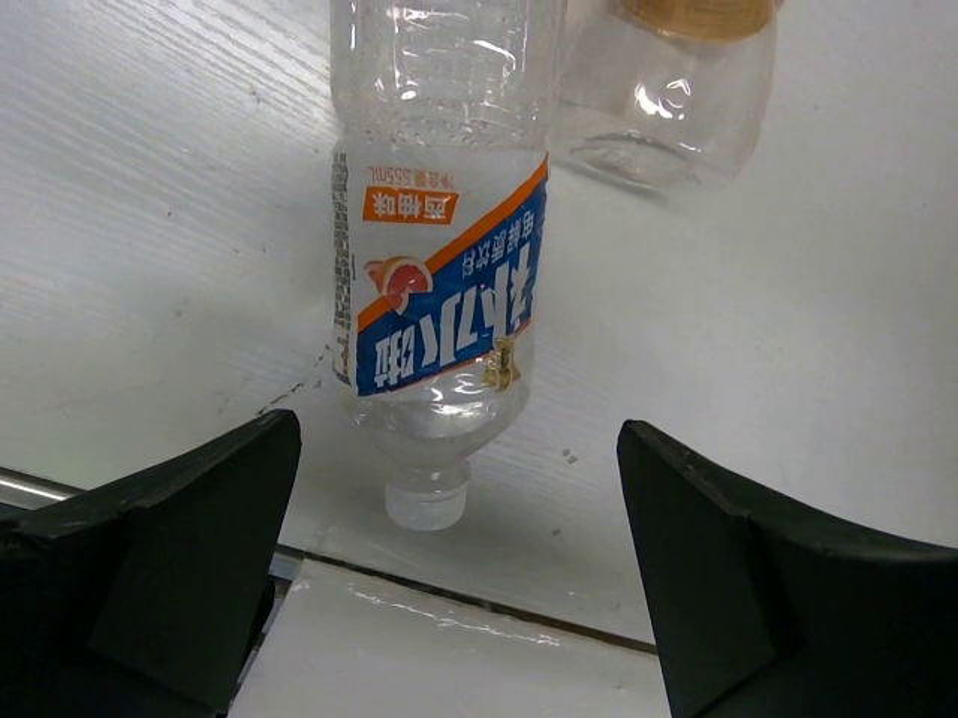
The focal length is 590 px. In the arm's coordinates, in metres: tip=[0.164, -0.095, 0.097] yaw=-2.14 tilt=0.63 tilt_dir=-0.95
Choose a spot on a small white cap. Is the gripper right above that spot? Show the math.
Small white cap: pixel (437, 509)
Spot straight below the gripper: (437, 397)
Offset right in the picture: about 0.003 m
Offset up in the picture: about -0.049 m
Picture right, in the arm's axes = (cos(yaw), sin(yaw)) = (cos(-2.14), sin(-2.14)) = (-0.539, -0.842)
Picture up, in the arm's axes = (-sin(yaw), cos(yaw)) = (0.842, -0.539)
Move = offset right * picture right + offset up * picture up = 0.003 * (-0.539, -0.842) + (-0.049) * (0.842, -0.539) = (-0.043, 0.024) m
Target = tip + move = (0.164, -0.095) + (-0.043, 0.024) = (0.121, -0.071) m
Distance to move = sqrt((-0.043)^2 + 0.024^2) = 0.049 m
Lined up (within 0.02 m)? 0.049 >= 0.02, so no
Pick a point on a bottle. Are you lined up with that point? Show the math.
Bottle: pixel (443, 83)
Spot straight below the gripper: (437, 397)
Offset right in the picture: about 0.004 m
Offset up in the picture: about 0.086 m
Picture right, in the arm's axes = (cos(yaw), sin(yaw)) = (cos(-2.14), sin(-2.14)) = (-0.539, -0.842)
Picture up, in the arm's axes = (-sin(yaw), cos(yaw)) = (0.842, -0.539)
Move = offset right * picture right + offset up * picture up = 0.004 * (-0.539, -0.842) + 0.086 * (0.842, -0.539) = (0.070, -0.050) m
Target = tip + move = (0.164, -0.095) + (0.070, -0.050) = (0.234, -0.145) m
Distance to move = sqrt(0.070^2 + (-0.050)^2) = 0.086 m
Lined up (within 0.02 m)? 0.086 >= 0.02, so no
